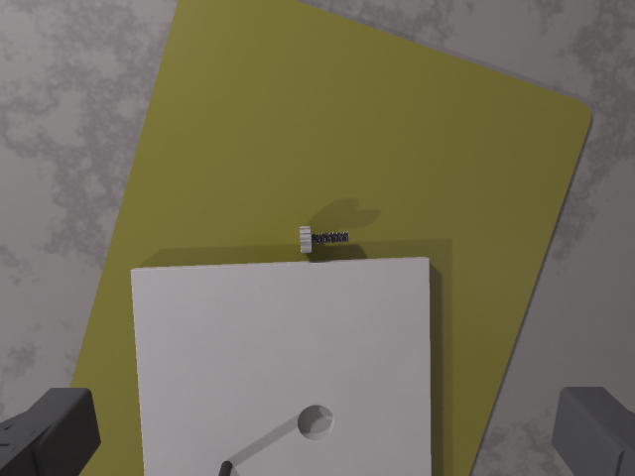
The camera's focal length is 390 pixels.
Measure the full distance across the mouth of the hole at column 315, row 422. about 27 millimeters
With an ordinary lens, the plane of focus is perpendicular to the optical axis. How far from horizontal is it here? about 5°
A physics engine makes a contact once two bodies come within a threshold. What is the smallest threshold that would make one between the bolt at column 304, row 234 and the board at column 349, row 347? about 7 millimeters
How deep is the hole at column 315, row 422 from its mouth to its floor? about 9 millimeters
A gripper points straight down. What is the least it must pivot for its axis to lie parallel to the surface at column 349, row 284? about 90°
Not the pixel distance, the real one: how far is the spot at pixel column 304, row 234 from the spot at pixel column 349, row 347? about 89 millimeters
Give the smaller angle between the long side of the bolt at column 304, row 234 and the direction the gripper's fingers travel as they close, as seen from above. about 2°
